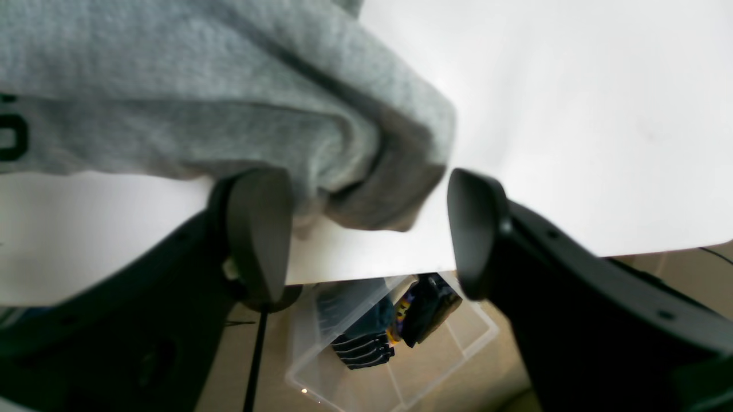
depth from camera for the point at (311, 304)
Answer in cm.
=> Roughly 94.8 centimetres.
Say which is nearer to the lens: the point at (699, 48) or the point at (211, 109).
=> The point at (211, 109).
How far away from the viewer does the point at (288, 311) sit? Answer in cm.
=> Roughly 100.5 centimetres.
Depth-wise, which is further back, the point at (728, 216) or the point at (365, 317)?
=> The point at (365, 317).
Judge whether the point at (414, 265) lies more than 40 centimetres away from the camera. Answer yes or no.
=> No.
